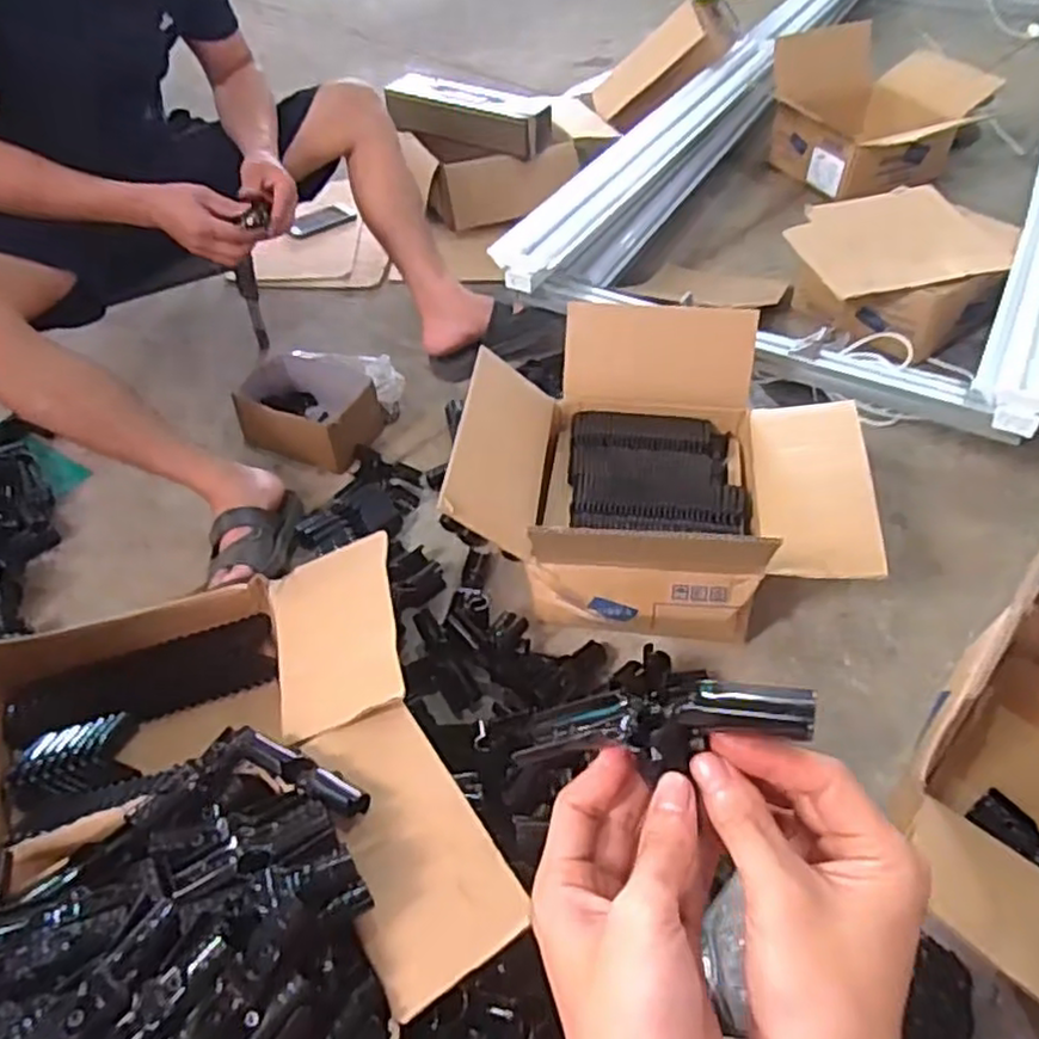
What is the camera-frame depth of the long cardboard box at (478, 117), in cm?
172.3
